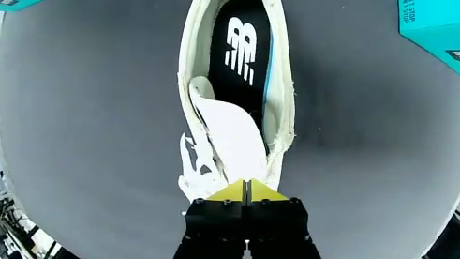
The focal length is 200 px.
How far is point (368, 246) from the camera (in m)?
0.289
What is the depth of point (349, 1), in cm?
20.2
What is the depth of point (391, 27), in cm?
21.0
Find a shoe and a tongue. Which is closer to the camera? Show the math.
Shoe: at (233, 77), depth ≈ 17.3 cm
Tongue: at (233, 133), depth ≈ 12.3 cm
Comparison: 12.3 < 17.3
Answer: tongue
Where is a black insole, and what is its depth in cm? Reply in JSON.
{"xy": [240, 45], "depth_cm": 16.5}
